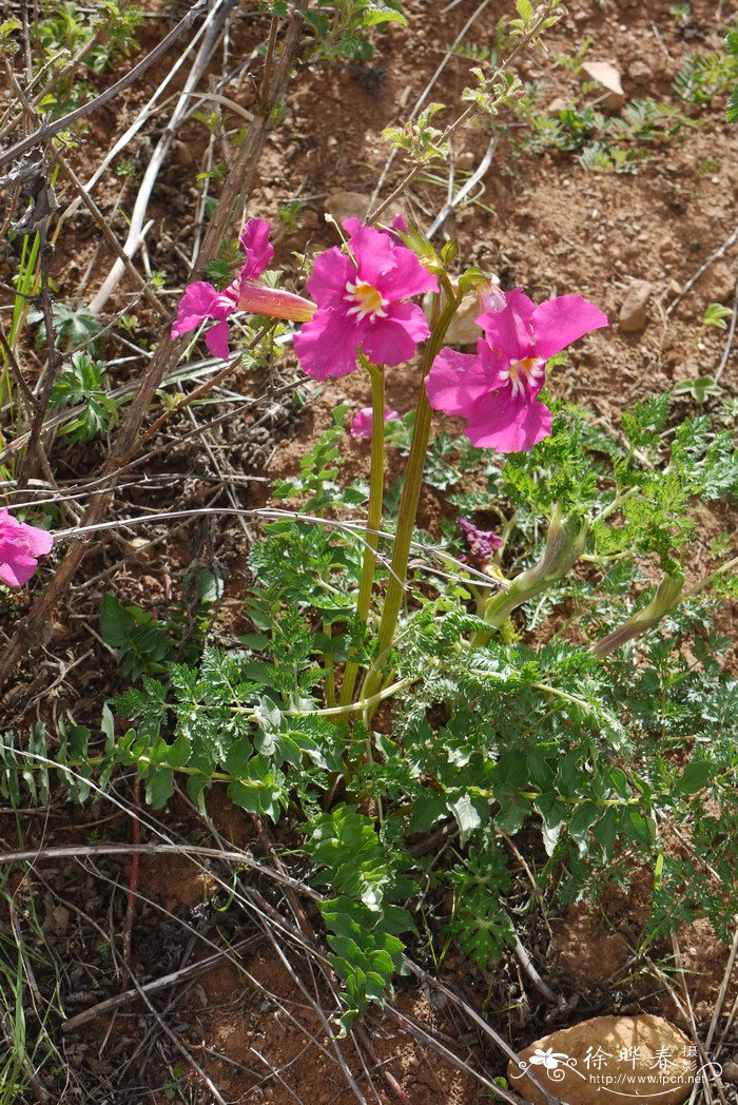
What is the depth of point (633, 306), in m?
3.072
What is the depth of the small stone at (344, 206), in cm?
303.5
